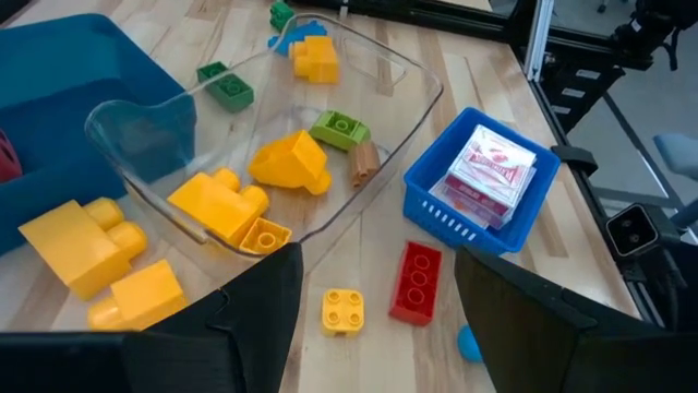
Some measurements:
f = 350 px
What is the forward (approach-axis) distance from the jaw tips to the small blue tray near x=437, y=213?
7.9 inches
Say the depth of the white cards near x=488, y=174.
13.1 inches
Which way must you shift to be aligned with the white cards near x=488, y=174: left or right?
right
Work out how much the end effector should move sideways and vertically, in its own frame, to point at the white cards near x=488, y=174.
right: 4.6 inches, then down: 1.4 inches
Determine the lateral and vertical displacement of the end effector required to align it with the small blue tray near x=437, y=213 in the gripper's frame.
right: 2.7 inches, then down: 2.6 inches
